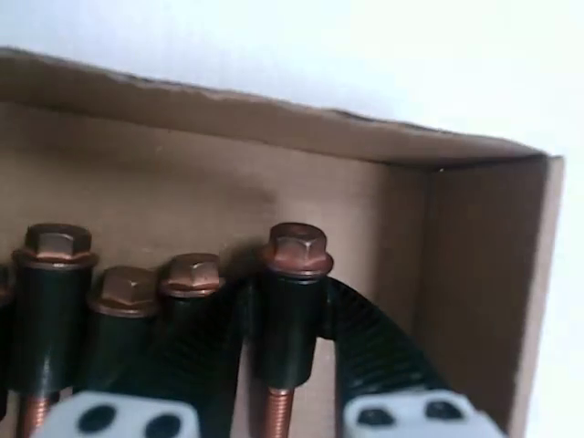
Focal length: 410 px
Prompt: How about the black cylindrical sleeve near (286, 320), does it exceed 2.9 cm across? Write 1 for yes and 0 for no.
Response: 0

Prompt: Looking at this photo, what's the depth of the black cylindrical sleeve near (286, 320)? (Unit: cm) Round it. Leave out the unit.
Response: 11

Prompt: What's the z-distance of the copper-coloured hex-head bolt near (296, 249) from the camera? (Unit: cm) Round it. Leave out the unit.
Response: 11

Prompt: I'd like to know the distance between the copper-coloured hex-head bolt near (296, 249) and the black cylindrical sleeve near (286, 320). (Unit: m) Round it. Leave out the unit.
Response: 0.02

